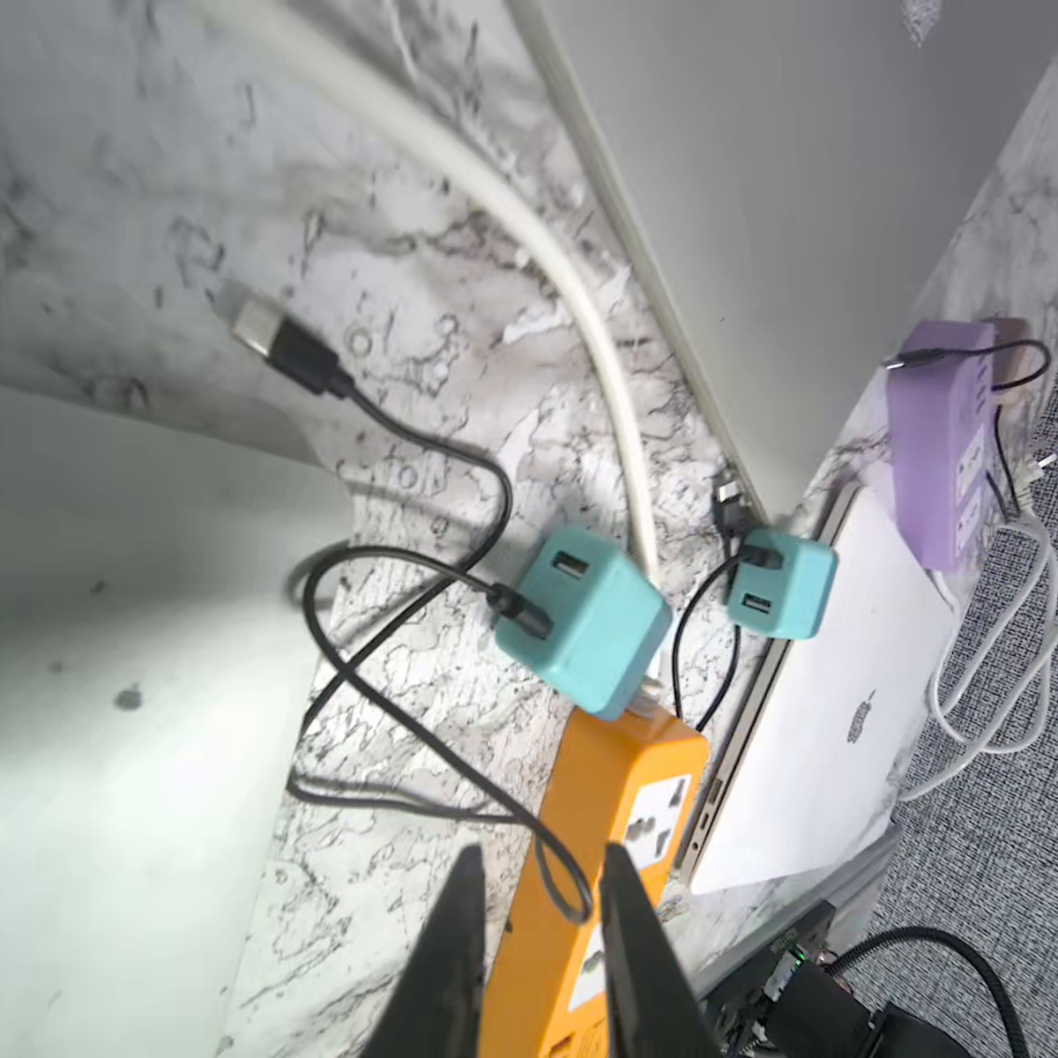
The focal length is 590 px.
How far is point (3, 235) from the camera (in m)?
0.087
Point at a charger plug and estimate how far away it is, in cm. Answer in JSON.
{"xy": [586, 585], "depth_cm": 15.7}
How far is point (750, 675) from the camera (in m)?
0.295
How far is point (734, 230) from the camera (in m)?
0.173
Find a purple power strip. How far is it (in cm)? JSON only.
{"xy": [939, 394], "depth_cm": 29.1}
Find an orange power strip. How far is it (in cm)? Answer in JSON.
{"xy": [628, 765], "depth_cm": 18.8}
